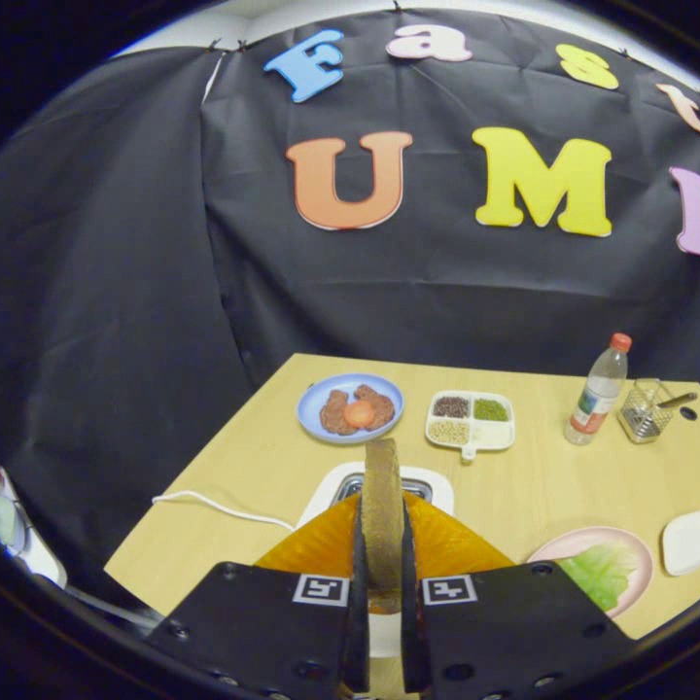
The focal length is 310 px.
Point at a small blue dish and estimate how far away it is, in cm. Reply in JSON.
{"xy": [347, 382], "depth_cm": 67.0}
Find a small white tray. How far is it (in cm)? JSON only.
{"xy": [489, 434], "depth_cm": 51.2}
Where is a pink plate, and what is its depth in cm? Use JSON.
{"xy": [580, 538], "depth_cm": 28.3}
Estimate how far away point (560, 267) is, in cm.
68.6
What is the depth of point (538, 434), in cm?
52.2
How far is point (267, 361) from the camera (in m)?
0.905
